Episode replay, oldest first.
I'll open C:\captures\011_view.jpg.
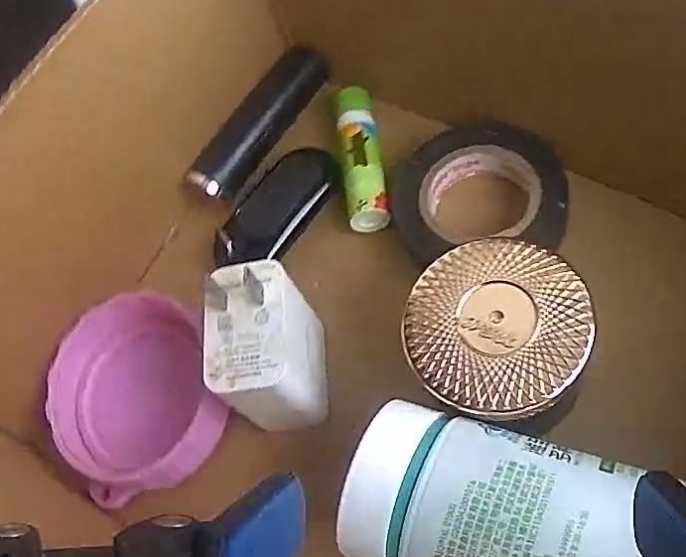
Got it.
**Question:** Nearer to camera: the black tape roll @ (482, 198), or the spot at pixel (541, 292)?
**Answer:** The spot at pixel (541, 292)

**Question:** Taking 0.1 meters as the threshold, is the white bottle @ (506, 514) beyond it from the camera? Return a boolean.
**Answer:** True

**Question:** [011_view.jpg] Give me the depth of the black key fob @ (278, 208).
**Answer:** 0.309 meters

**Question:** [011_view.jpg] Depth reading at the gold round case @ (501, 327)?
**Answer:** 0.231 meters

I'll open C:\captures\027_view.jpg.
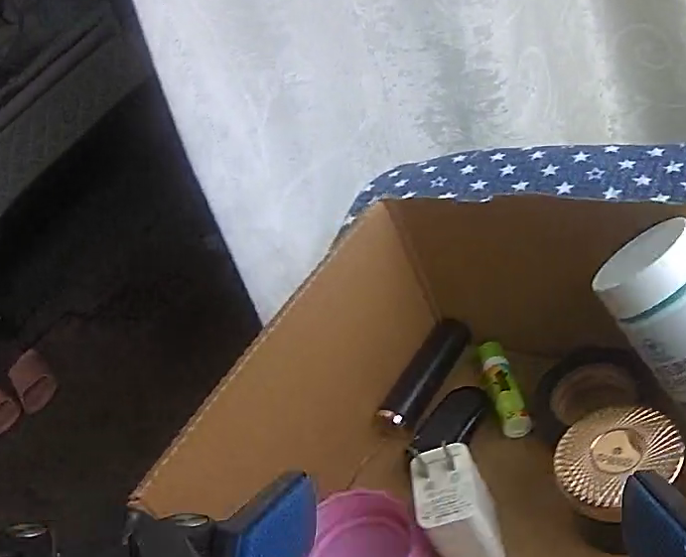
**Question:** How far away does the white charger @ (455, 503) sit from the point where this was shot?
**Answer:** 0.303 meters

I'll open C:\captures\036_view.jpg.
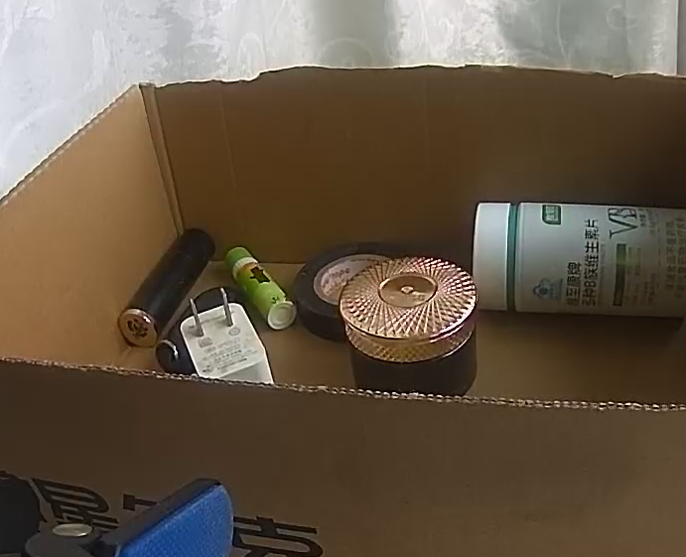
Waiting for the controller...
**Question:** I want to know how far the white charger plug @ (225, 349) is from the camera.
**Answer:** 0.283 meters

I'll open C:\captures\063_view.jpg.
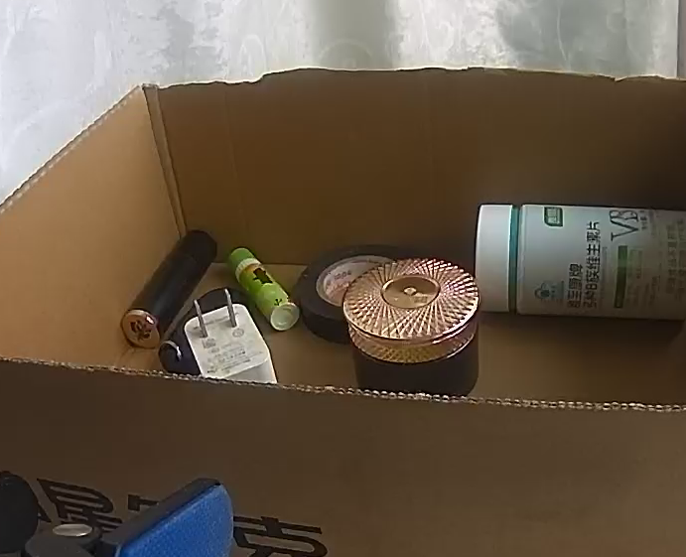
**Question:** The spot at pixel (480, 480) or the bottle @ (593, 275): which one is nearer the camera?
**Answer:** The spot at pixel (480, 480)

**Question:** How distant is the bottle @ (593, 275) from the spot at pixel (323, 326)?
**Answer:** 0.128 meters

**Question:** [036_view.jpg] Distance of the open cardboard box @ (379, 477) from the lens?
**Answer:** 0.161 meters

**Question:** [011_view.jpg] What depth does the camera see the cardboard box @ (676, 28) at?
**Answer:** 0.203 meters

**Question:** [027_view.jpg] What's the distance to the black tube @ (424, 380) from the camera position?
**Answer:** 0.414 meters

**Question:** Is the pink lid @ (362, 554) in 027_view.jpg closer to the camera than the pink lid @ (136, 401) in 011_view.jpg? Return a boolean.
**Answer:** False

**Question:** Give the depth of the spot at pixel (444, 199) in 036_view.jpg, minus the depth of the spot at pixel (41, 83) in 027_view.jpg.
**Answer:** -1.554 meters

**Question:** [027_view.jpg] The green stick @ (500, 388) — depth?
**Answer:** 0.385 meters

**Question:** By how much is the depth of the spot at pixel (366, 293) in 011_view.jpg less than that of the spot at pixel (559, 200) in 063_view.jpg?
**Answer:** 0.053 meters

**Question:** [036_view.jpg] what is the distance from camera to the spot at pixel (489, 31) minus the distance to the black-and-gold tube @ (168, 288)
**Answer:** 0.704 meters

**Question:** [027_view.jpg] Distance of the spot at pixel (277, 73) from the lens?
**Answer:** 0.545 meters

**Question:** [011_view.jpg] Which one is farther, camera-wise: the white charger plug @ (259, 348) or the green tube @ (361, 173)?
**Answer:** The green tube

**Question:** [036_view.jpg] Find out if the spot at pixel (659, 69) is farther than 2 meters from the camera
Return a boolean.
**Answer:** False

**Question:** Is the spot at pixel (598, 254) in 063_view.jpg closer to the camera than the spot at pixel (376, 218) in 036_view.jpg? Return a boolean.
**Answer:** True

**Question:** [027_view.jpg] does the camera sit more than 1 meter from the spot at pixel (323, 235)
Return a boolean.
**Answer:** False

